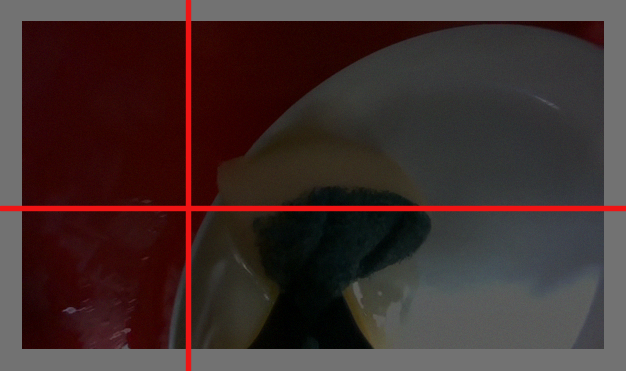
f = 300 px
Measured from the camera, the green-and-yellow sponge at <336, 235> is 8.8 centimetres away.
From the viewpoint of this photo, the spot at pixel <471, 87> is 9.4 centimetres away.
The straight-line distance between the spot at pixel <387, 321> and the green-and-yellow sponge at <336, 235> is 4.3 centimetres.
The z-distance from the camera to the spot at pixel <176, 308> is 8.9 centimetres.
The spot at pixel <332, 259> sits 8.7 centimetres from the camera.
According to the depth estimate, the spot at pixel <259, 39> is 8.5 centimetres from the camera.
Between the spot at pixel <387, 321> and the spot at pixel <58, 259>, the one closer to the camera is the spot at pixel <58, 259>.
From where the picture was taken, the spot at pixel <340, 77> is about 8.7 centimetres away.
